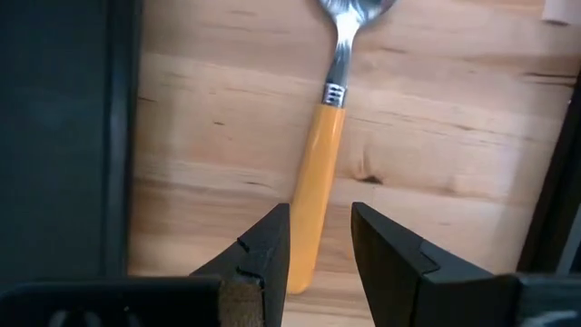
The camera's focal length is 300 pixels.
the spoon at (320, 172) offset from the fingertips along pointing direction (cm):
3.6
